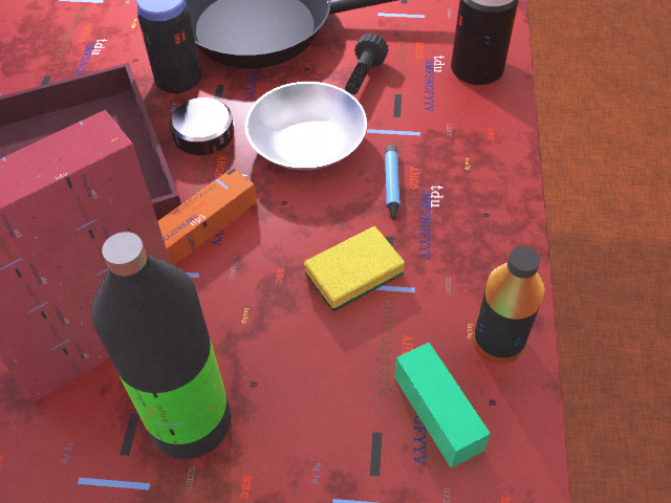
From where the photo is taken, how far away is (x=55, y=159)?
0.68m

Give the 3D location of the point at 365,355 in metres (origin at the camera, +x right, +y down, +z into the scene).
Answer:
(0.034, 0.118, 0.879)

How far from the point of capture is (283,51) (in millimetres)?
1136

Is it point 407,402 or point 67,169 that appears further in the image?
point 407,402

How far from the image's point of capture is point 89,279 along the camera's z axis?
30.39 inches

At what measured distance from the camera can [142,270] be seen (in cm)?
59.5

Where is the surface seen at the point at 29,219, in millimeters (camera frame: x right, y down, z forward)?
(-264, -28, 673)

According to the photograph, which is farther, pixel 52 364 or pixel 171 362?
pixel 52 364

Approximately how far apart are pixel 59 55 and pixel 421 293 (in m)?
0.69

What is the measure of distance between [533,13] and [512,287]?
5.467 feet

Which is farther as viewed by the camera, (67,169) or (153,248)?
(153,248)

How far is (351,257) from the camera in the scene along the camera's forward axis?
3.046 feet

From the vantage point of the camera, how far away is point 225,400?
31.57 inches

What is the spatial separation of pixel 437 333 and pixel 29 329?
438 mm

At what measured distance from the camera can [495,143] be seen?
107.3 cm

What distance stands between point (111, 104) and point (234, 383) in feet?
1.61

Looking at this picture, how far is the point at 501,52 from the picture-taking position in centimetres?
109.8
